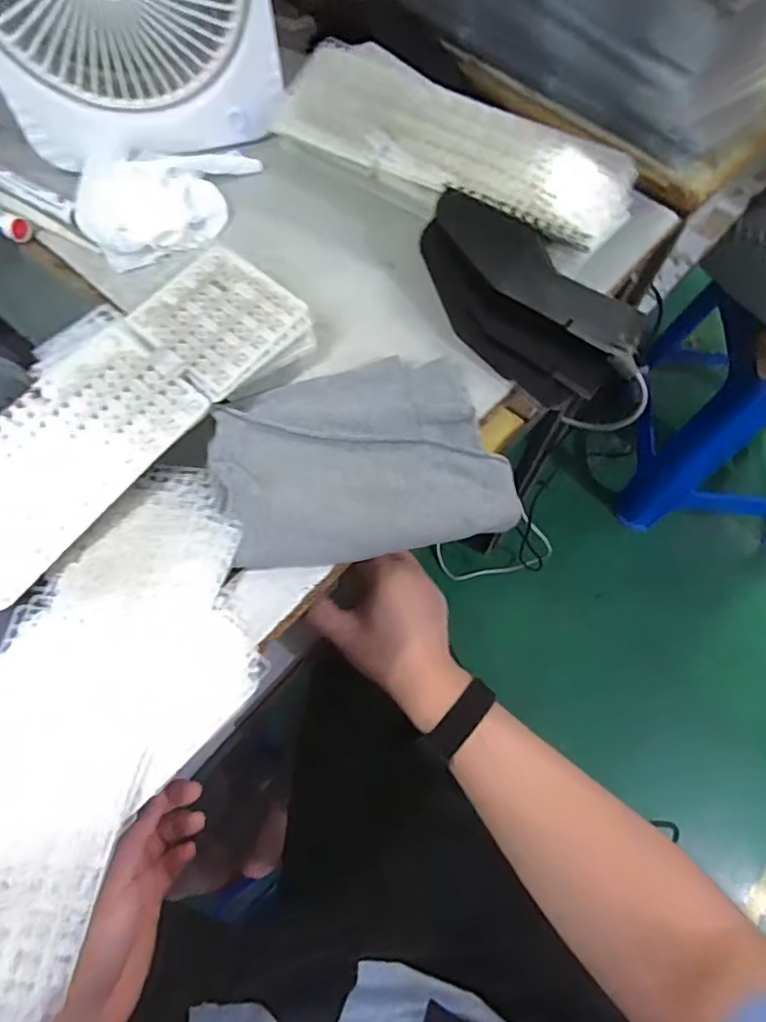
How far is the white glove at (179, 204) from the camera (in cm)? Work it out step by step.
Opposite edges: (79, 180), (262, 169)
Real size: about 13.1 cm
Apparent size = sqrt((262 - 79)^2 + (180 - 169)^2) = 183 px
Focal length: about 570 px
Depth = focal length * real size / apparent size = 570 * 13.1 / 183 = 40.8 cm
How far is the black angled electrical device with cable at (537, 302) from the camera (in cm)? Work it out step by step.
Opposite edges: (425, 228), (615, 378)
Real size: about 15.5 cm
Apparent size = sqrt((615 - 425)^2 + (378 - 228)^2) = 242 px
Depth = focal length * real size / apparent size = 570 * 15.5 / 242 = 36.5 cm
